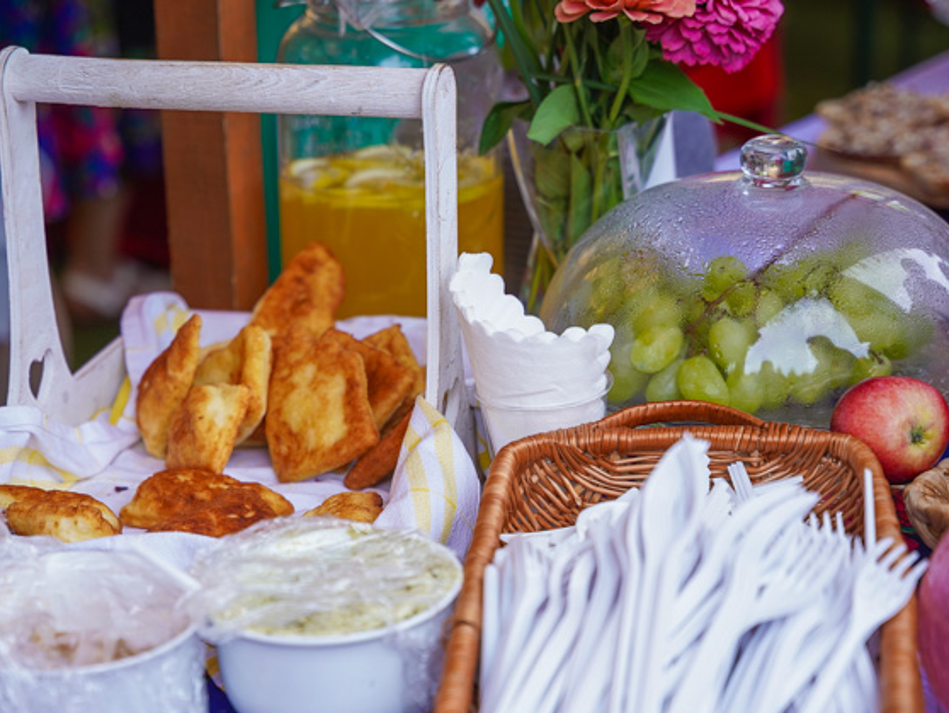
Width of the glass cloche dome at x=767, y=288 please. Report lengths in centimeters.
My estimate is 26.1 centimeters.
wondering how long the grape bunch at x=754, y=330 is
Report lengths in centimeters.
around 22.1 centimeters
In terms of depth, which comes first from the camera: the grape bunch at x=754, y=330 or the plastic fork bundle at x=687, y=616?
That's the plastic fork bundle.
